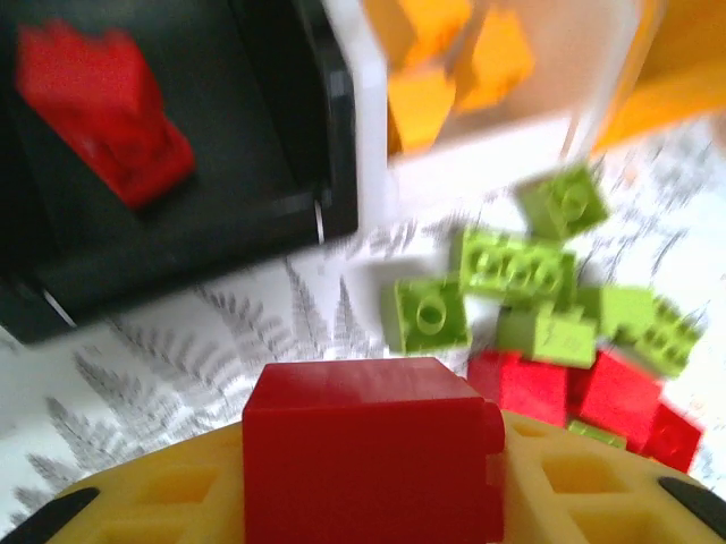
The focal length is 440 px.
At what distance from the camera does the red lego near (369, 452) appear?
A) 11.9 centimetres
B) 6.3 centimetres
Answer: B) 6.3 centimetres
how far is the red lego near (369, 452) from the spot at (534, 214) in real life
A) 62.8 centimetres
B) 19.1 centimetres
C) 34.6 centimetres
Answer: B) 19.1 centimetres
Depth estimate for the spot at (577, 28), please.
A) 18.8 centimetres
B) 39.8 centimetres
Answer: A) 18.8 centimetres
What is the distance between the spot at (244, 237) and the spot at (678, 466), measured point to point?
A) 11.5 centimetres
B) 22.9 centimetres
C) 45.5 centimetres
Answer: B) 22.9 centimetres
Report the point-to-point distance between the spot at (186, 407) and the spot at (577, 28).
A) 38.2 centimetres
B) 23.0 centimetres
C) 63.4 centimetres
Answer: B) 23.0 centimetres
